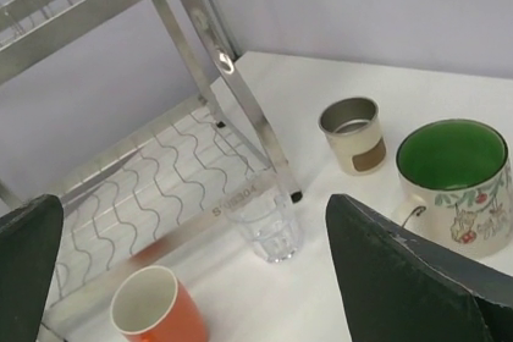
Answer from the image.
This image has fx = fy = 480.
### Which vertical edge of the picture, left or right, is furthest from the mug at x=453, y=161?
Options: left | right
left

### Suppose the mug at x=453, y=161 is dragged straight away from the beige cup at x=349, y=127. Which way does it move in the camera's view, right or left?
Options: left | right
right

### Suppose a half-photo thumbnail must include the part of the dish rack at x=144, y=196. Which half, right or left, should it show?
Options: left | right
left

